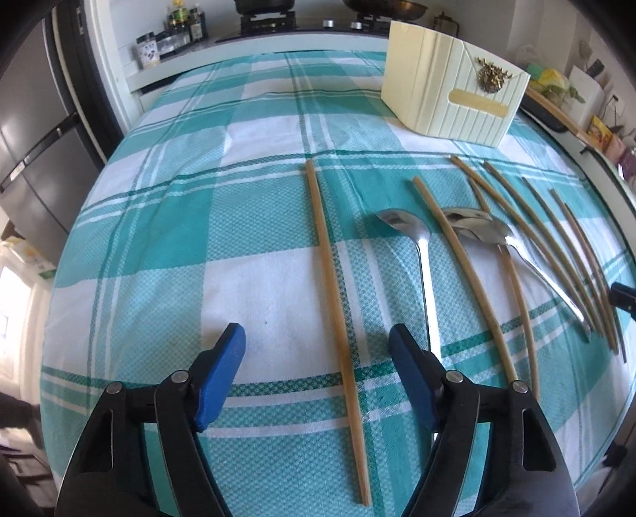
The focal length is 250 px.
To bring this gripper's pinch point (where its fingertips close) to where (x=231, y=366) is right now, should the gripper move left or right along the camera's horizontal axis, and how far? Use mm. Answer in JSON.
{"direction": "left", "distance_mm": 36}

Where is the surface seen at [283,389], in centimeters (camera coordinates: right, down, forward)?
(-1.6, 6.1, 10.7)

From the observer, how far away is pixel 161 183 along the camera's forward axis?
0.185 metres

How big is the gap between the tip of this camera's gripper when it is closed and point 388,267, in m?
0.056

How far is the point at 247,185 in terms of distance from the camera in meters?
0.179

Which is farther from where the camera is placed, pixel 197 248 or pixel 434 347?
pixel 197 248

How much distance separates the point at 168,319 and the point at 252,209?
9.3 centimetres

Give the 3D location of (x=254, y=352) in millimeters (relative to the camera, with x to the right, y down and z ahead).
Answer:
(-31, 45, 117)

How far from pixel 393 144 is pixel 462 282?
150mm

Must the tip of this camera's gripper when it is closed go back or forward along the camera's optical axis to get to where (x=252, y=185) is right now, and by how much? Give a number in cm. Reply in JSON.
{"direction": "forward", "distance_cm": 4.9}

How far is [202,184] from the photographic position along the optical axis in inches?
7.12

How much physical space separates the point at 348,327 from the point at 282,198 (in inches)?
3.96

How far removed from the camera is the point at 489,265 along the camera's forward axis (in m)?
0.144

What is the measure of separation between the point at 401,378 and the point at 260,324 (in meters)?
0.075

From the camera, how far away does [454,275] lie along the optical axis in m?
0.140

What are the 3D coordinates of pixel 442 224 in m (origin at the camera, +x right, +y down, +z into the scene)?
(0.091, -0.028, 0.158)

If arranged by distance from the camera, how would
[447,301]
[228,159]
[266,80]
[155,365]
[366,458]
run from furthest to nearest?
1. [266,80]
2. [228,159]
3. [447,301]
4. [155,365]
5. [366,458]

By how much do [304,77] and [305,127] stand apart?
19.5cm

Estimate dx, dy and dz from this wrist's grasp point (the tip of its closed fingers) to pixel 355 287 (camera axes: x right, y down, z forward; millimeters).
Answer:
(22, -21, 5)

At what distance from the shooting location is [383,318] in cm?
12.6

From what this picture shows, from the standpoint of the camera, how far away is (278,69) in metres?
0.356

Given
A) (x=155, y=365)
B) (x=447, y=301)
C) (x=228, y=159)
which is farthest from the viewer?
(x=228, y=159)

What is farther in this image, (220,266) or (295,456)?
(220,266)

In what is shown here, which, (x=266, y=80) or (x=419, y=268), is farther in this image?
(x=266, y=80)

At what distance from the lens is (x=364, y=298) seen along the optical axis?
132mm

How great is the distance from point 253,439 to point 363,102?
350 mm

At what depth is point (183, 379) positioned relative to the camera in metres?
0.070
